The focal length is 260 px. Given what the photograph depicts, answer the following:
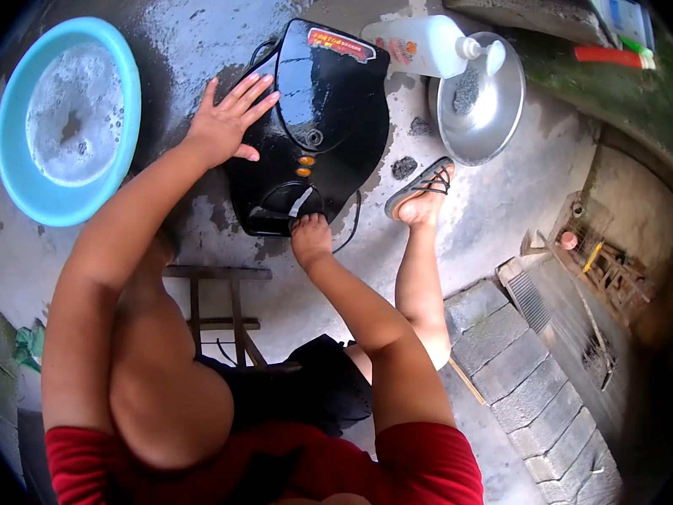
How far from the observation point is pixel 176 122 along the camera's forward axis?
1.214 ft

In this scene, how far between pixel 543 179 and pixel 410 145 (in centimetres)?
99.6

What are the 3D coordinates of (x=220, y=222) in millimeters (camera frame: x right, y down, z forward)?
(-265, -68, 551)

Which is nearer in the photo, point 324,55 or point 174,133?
point 324,55

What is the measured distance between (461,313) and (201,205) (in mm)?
1177

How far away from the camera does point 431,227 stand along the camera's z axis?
636 mm

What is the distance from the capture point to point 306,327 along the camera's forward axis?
93.2 centimetres

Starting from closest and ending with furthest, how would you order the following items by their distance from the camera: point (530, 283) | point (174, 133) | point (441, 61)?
point (441, 61) < point (174, 133) < point (530, 283)

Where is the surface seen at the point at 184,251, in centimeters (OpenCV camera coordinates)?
(-36.1, -0.2, 54.3)

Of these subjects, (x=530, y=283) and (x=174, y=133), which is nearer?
(x=174, y=133)

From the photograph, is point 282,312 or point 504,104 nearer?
point 504,104

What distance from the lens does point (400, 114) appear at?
1.798 feet

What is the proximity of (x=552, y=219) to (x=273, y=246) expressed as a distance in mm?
1857

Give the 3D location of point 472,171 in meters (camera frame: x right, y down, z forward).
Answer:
(0.460, -0.275, 0.765)

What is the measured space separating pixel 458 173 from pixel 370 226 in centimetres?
34.6

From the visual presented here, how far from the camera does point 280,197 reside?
0.449 m

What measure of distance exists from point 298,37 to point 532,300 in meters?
1.664

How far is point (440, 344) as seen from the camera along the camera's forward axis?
467mm

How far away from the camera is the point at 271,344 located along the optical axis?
0.913m

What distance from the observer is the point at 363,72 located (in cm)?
35.1

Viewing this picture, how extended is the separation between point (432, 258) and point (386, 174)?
0.795ft

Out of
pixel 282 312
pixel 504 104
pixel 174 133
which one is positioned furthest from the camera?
pixel 282 312

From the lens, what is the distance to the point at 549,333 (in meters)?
1.129
